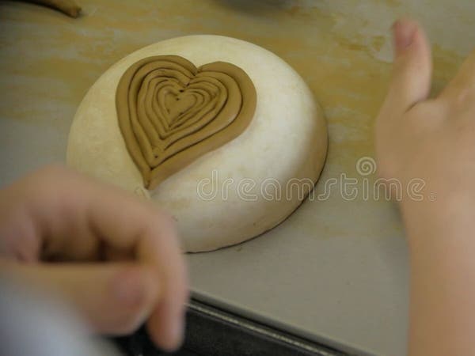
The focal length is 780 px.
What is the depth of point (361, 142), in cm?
46.6
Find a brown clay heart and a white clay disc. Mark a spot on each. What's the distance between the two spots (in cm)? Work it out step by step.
Brown clay heart: at (180, 112), depth ≈ 40.7 cm
White clay disc: at (223, 168), depth ≈ 40.4 cm
Difference across the image ≈ 3.7 cm
Depth difference = 40.7 − 40.4 = 0.3 cm
Straight-line distance = √(difference across the image² + depth difference²) = √(3.7² + 0.3²) = 3.7 cm
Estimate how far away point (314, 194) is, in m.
0.452
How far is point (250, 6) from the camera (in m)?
0.529
